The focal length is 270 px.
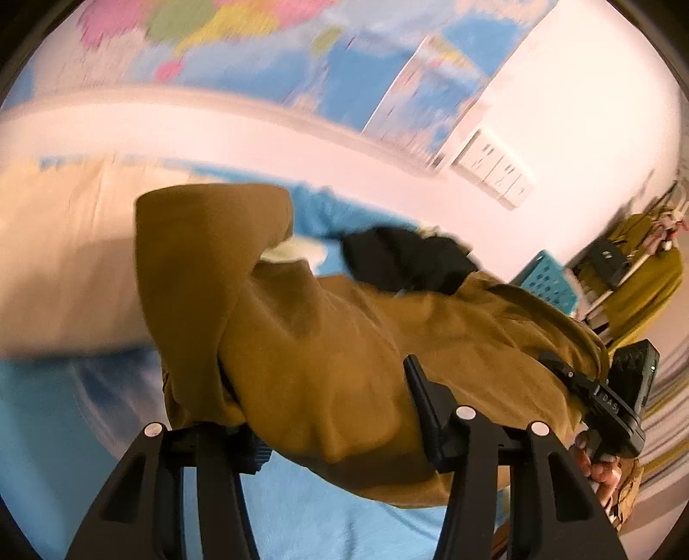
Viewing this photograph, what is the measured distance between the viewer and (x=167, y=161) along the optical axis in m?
0.27

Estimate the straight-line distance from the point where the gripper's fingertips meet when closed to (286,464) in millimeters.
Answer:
125

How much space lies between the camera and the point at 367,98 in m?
0.28

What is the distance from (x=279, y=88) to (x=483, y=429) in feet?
1.21

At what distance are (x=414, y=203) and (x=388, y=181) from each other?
0.08m

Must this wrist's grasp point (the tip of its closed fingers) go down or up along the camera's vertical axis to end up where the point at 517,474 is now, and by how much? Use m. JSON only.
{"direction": "down", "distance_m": 0.020}

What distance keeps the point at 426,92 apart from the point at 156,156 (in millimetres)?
390

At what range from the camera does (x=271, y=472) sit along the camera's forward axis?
172 millimetres

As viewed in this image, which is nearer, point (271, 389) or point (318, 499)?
point (271, 389)

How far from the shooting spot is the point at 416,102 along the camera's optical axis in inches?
11.75

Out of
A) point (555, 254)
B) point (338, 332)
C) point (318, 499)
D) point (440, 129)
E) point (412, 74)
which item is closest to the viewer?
point (338, 332)

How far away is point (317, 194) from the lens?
0.39 m

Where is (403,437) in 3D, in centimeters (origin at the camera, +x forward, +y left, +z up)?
(8.0, -2.0, -4.9)

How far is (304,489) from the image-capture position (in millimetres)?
173

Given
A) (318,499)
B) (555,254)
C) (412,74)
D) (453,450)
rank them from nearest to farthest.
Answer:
(453,450) < (318,499) < (412,74) < (555,254)

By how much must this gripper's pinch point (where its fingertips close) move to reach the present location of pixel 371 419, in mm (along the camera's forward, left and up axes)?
(-48, -9, -7)

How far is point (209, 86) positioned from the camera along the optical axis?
0.21 meters

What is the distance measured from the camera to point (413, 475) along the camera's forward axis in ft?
0.24

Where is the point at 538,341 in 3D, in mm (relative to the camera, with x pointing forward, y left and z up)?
(186, -170, -41)

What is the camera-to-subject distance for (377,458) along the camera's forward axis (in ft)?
0.25

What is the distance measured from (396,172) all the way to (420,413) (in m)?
0.41

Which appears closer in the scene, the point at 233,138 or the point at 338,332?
the point at 338,332

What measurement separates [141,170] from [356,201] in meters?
0.33

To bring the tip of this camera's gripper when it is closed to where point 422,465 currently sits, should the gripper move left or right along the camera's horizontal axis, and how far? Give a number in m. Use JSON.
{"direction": "right", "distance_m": 0.026}

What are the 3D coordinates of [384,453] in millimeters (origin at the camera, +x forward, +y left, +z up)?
(76, -13, -52)

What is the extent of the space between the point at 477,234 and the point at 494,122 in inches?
11.81

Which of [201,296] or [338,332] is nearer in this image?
[201,296]
